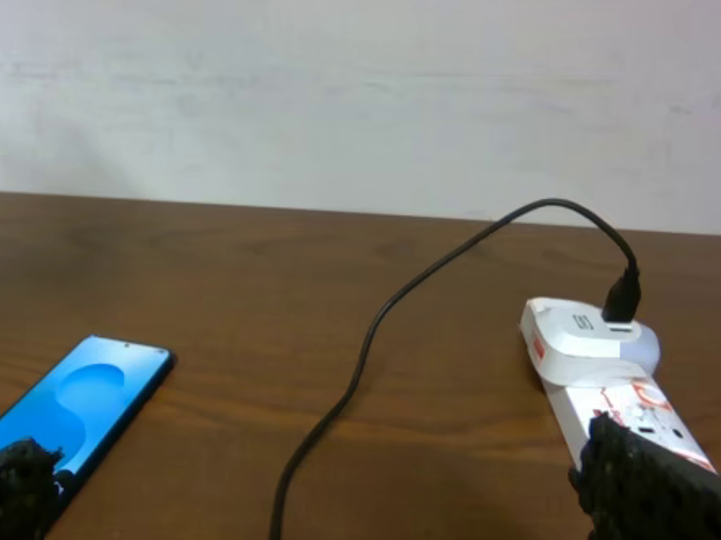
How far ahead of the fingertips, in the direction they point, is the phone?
About 18.8 centimeters along the axis.
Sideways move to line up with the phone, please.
14.1 centimeters left, roughly.
